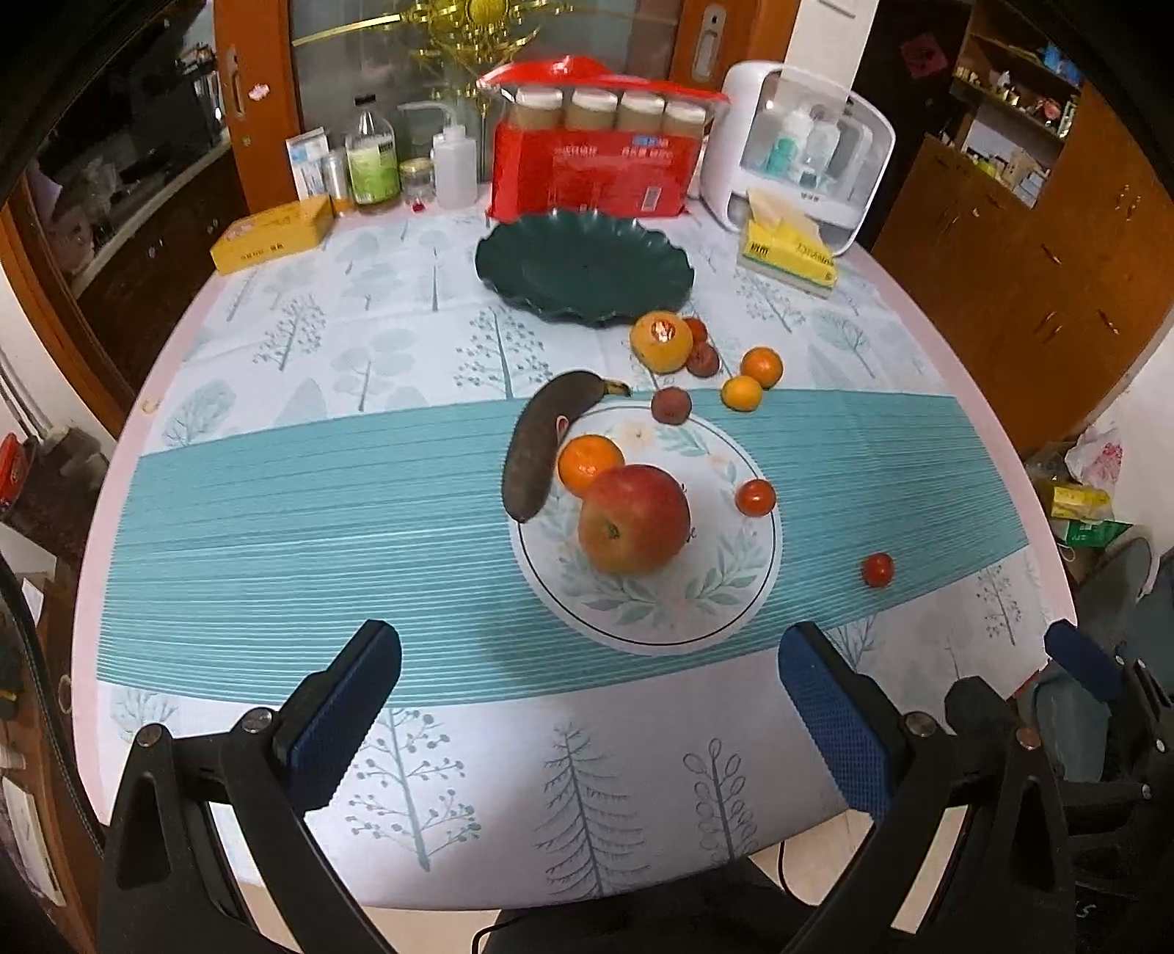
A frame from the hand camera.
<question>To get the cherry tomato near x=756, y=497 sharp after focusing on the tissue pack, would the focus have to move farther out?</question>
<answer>no</answer>
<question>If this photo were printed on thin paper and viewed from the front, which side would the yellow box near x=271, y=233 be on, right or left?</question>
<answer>left</answer>
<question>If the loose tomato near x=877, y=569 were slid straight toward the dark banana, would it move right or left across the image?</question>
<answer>left</answer>
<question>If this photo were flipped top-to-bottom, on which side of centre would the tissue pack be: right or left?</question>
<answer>right</answer>
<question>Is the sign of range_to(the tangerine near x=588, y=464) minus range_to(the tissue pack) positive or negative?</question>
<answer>negative</answer>
